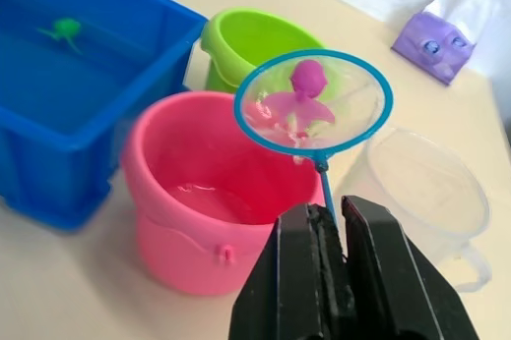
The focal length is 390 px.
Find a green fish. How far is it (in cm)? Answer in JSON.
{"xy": [65, 28], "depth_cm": 33.2}
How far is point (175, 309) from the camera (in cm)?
24.6
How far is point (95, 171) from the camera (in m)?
0.233
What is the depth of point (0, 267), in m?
0.220
